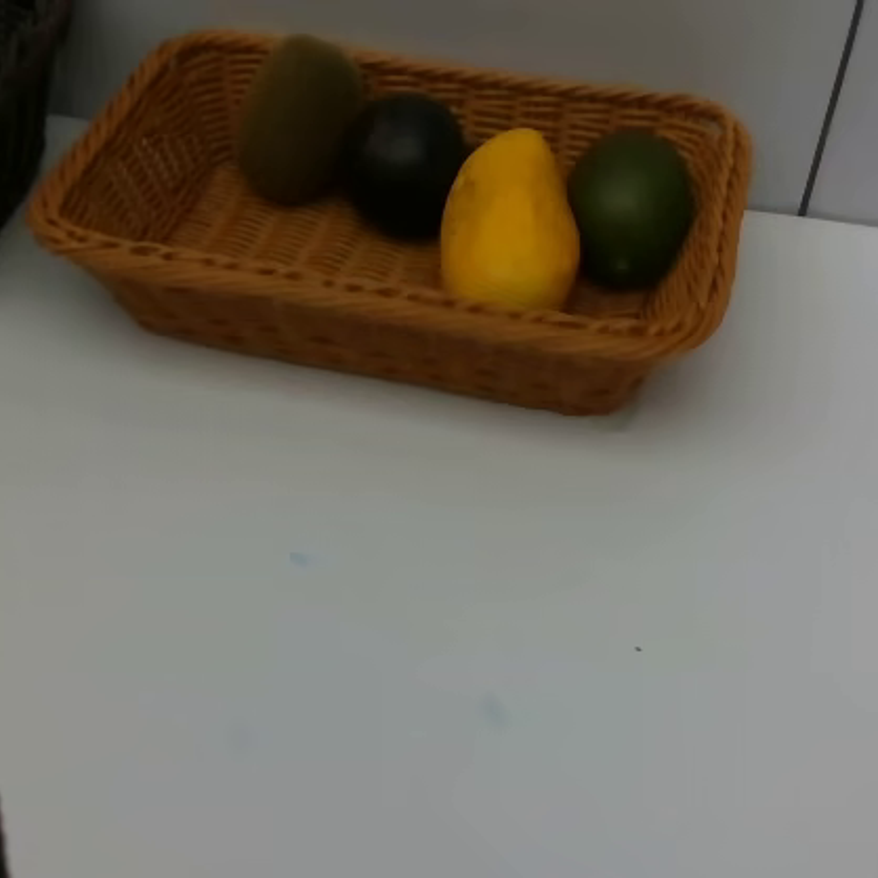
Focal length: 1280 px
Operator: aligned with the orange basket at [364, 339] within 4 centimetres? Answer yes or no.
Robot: No.
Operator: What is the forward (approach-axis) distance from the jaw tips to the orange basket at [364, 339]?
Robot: About 441 millimetres.
